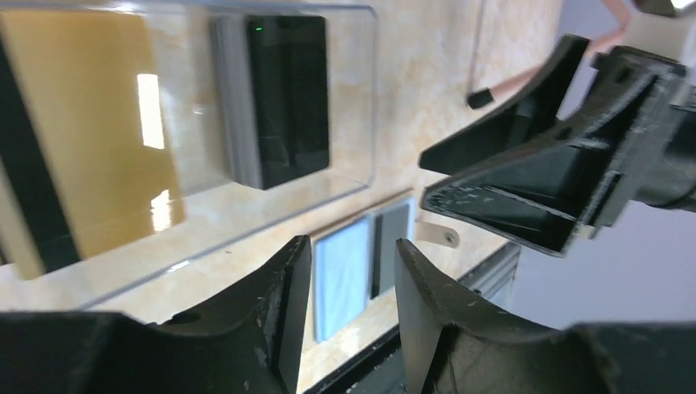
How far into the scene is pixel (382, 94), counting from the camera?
It's roughly 31.3 cm from the lens.
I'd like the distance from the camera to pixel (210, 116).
The depth is 20.5 cm.
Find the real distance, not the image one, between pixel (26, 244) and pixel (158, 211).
Approximately 4.6 cm.
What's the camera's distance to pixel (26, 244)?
Somewhere near 13.4 cm.
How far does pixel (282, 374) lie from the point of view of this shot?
Roughly 9.1 cm.
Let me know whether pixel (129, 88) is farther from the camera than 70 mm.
yes
